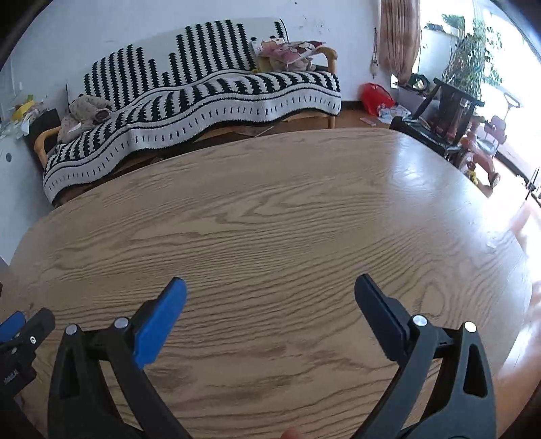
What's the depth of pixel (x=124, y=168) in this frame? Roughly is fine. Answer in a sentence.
Pixel (x=124, y=168) lies at roughly 0.75 m from the camera.
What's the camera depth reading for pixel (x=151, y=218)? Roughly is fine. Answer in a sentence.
As far as I can tell, pixel (x=151, y=218) is 0.26 m from the camera.
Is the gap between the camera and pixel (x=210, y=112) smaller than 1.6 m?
yes
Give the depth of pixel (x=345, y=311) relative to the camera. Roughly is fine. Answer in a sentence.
The range from the camera to pixel (x=345, y=311) is 0.16 m.
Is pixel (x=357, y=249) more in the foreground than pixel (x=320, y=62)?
yes
